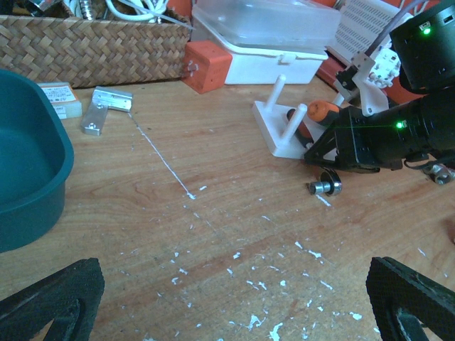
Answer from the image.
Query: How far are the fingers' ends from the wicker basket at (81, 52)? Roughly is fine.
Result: Approx. 13 inches
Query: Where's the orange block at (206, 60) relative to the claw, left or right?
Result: Left
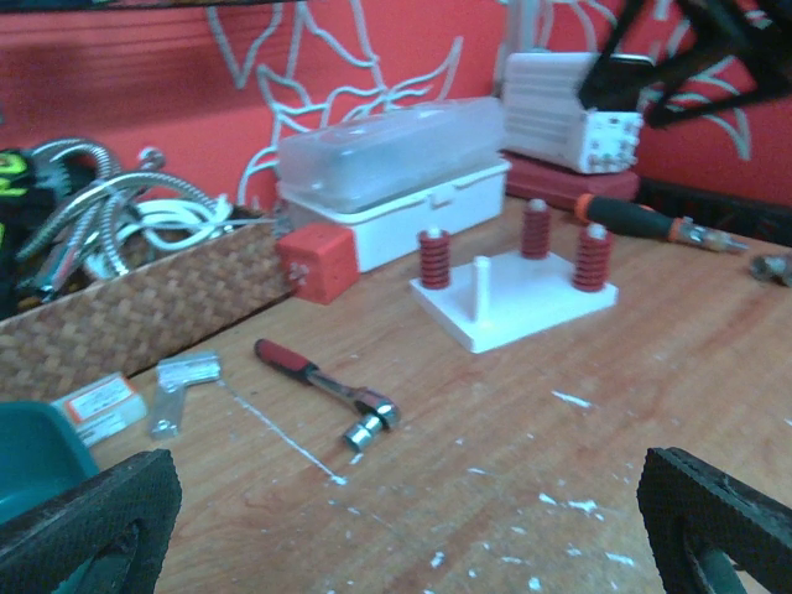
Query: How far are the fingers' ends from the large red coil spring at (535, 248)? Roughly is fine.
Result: Approx. 17 inches
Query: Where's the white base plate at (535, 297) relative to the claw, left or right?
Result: Right
